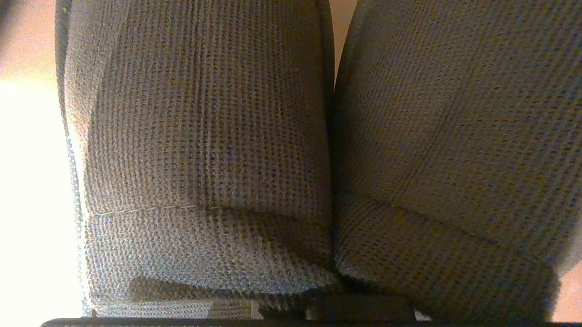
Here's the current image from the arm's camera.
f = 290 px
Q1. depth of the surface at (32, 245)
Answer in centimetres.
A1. 25.3cm

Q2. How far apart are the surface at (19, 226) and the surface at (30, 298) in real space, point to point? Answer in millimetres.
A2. 63mm

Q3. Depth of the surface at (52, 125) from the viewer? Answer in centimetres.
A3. 18.0cm

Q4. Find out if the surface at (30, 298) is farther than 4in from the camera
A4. yep

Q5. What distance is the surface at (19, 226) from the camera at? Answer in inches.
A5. 10.0in

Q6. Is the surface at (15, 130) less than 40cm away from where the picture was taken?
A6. yep

